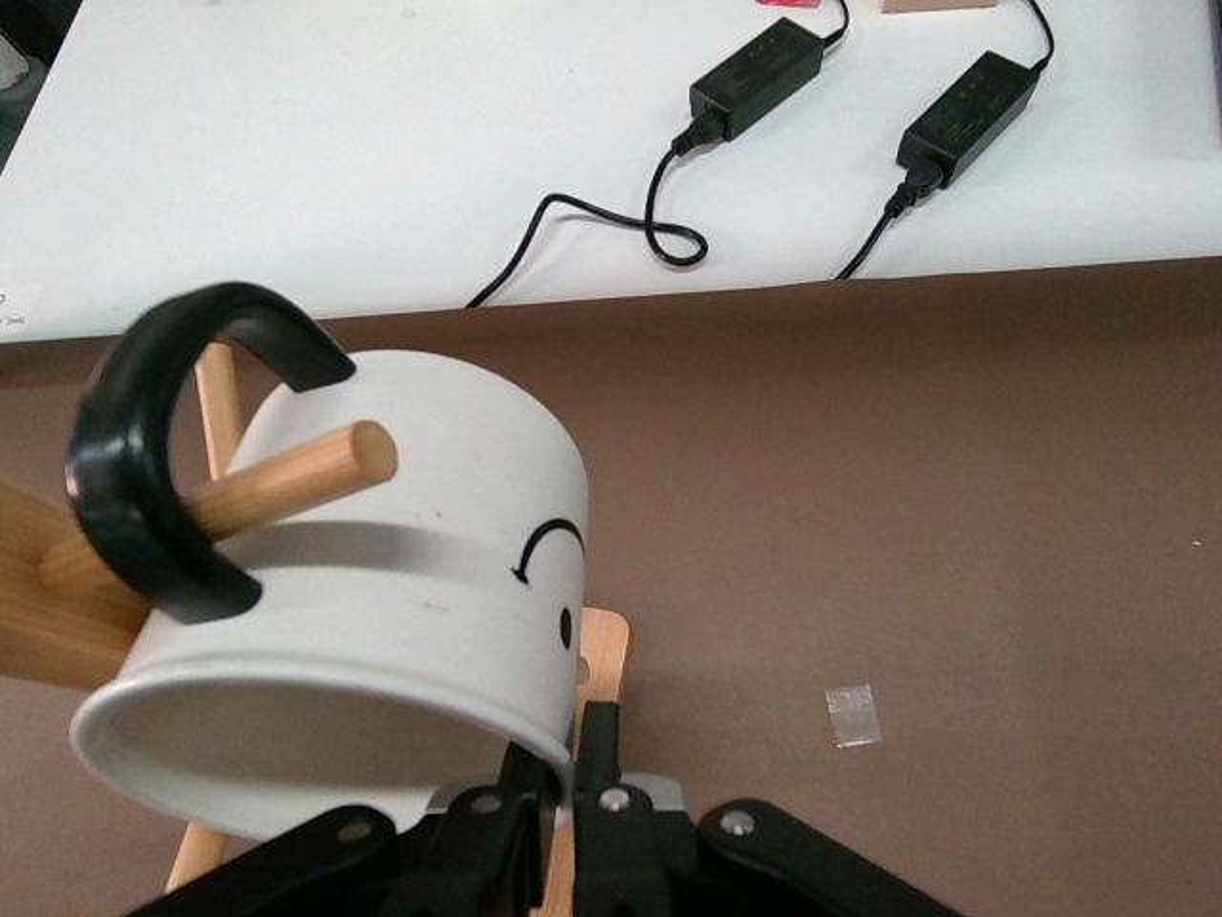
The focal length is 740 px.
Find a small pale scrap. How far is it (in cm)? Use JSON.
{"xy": [850, 705], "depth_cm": 39.4}
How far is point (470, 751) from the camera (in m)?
0.18
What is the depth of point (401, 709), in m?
0.18
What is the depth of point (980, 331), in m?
0.48
